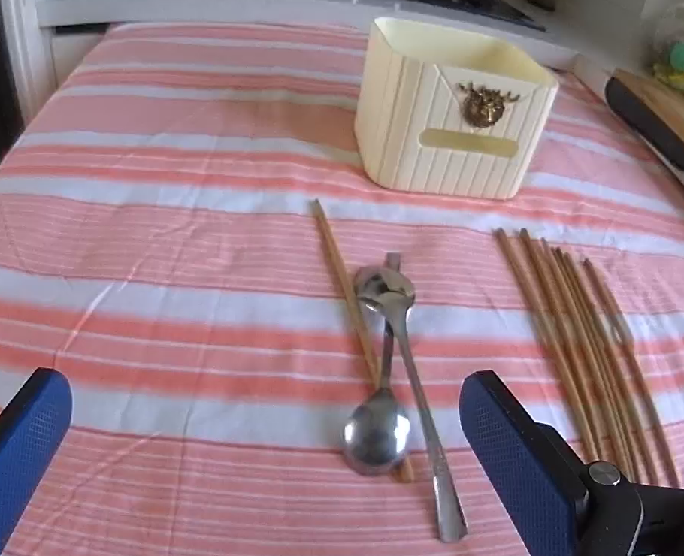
Looking through the camera, the point at (105, 59) is about 20.9 inches away.
The z-distance from the camera to the point at (153, 25) is 25.2 inches.
The camera sees the point at (104, 406) at a depth of 9.1 inches.
